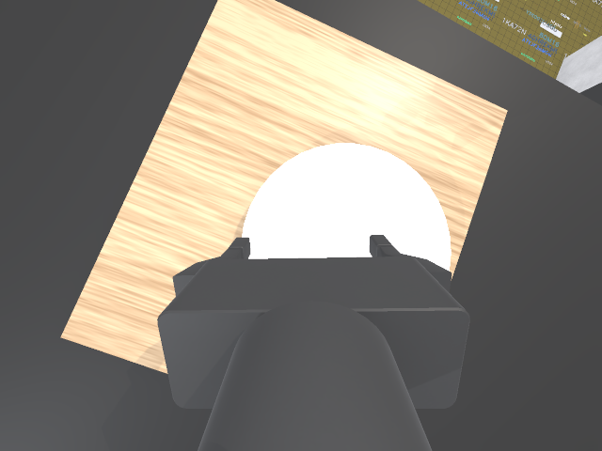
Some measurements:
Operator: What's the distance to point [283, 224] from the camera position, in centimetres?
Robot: Around 24.4 cm
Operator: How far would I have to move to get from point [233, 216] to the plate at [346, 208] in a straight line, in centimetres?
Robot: Around 10.6 cm
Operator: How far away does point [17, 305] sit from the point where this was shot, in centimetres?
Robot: Around 22.5 cm
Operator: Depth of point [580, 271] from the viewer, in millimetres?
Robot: Around 286 mm
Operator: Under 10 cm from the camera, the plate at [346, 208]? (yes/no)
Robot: No
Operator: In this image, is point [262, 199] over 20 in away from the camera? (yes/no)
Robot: No
